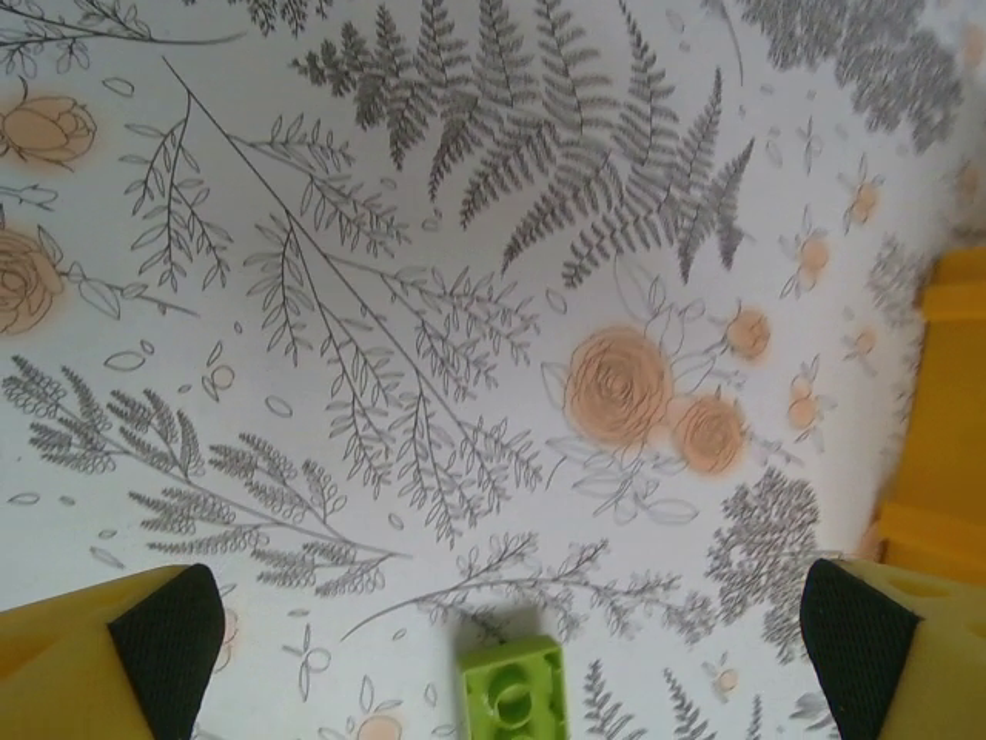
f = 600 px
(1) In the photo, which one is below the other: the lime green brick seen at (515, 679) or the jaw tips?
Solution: the lime green brick seen at (515, 679)
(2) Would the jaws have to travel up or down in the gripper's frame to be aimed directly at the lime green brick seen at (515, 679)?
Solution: down
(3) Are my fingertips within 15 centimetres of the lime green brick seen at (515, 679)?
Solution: yes
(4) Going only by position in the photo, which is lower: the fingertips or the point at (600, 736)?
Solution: the point at (600, 736)
